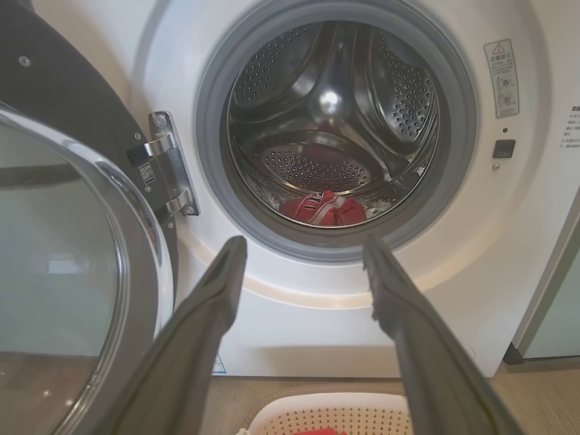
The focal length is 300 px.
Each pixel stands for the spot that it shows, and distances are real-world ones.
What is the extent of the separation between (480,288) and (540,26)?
334 millimetres

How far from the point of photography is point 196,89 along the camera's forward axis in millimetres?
327

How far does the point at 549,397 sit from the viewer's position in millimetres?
508

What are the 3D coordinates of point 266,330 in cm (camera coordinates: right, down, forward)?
(-4.1, 19.8, 52.6)

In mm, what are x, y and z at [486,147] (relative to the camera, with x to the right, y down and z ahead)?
(226, -81, 319)

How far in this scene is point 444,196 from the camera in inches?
14.17

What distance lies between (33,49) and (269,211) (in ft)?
1.012

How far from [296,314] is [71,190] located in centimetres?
35.7

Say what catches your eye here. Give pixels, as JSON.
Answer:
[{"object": "open drum", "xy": [331, 115]}]

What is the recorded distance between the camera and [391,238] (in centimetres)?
40.8

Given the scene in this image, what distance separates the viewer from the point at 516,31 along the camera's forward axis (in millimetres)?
251

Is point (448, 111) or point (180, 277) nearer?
point (448, 111)

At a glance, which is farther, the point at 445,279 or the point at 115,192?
the point at 445,279

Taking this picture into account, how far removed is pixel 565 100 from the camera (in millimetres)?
266

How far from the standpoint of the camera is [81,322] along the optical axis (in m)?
0.294

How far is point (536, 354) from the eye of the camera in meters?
0.490

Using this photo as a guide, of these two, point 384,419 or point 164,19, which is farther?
point 384,419

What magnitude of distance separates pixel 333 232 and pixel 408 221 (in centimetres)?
12.2
